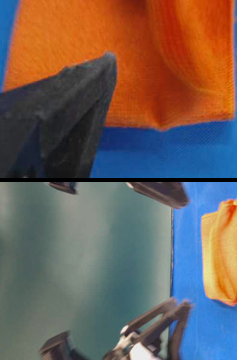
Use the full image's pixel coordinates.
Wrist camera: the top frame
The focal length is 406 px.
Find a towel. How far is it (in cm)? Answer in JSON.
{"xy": [125, 19], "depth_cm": 26.6}
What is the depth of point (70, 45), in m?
0.261
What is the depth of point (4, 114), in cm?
8.2
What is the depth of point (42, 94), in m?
0.096
